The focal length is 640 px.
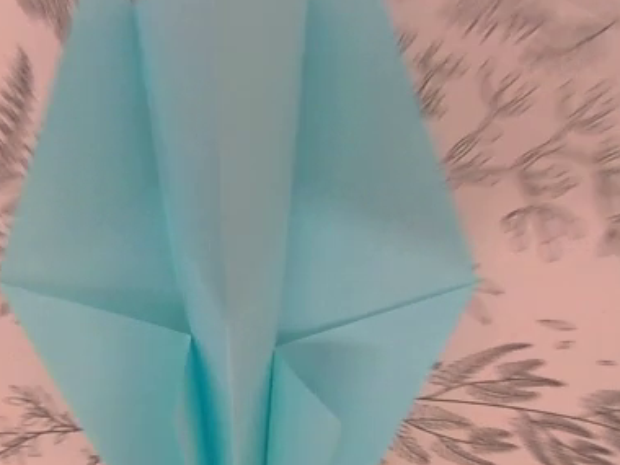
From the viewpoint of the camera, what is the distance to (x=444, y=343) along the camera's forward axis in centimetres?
18.5

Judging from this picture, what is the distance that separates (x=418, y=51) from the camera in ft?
0.66

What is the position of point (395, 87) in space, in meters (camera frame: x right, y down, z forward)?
(0.025, -0.043, 0.198)

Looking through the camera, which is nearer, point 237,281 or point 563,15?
point 237,281

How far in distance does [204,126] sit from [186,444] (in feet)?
0.27

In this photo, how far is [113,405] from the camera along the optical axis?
0.523 feet

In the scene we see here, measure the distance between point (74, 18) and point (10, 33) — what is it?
0.02 metres

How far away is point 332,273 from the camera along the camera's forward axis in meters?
0.19

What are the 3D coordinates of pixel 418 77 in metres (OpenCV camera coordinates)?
(0.031, -0.045, 0.199)

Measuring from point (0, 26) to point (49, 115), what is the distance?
0.04 meters

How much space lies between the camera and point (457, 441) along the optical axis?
0.19 m

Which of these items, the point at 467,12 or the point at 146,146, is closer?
the point at 146,146

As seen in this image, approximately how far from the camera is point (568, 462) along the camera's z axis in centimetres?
18.7

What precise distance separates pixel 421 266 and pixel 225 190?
62 millimetres

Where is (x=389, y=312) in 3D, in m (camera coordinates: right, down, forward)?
(0.022, 0.023, 0.185)

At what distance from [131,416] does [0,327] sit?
5.6cm

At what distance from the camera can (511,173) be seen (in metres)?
0.20

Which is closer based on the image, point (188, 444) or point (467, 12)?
point (188, 444)

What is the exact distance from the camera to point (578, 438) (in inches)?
7.41

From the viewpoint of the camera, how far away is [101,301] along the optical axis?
0.17m

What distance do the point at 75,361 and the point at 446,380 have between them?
0.342 ft

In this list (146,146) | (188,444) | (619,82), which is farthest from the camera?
(619,82)

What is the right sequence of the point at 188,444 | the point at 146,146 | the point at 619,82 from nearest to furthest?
1. the point at 188,444
2. the point at 146,146
3. the point at 619,82
